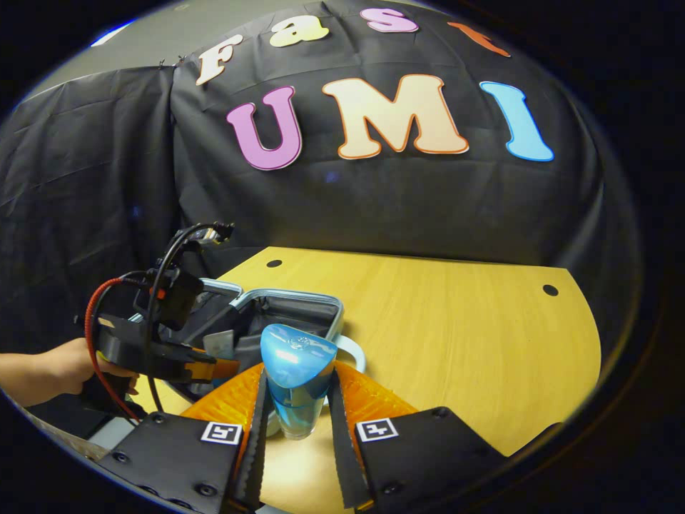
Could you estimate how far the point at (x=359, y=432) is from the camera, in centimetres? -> Approx. 6.2 cm
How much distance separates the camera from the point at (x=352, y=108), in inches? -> Approx. 22.2 in
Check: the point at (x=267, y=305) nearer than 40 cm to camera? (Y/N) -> N
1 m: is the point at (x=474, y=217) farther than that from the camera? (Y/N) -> N
